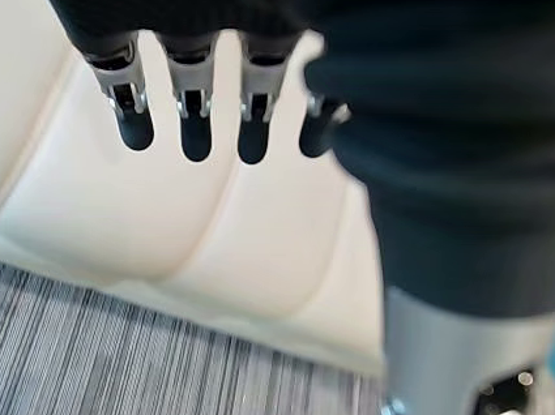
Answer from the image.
What's farther from the viewpoint: the point at (107, 73) or the point at (278, 383)? Tell me briefly.
the point at (278, 383)

Between the point at (116, 384) and the point at (127, 155), which is at greater depth? Answer in a sentence.
The point at (116, 384) is the farther one.

Could you check which is nearer to the camera, the point at (43, 222) or the point at (293, 189)? Tell me briefly.
The point at (43, 222), by the look of it.

How far does the point at (73, 60) lie from the point of view of this shot? Tell me briefly.
31.0 centimeters or so.

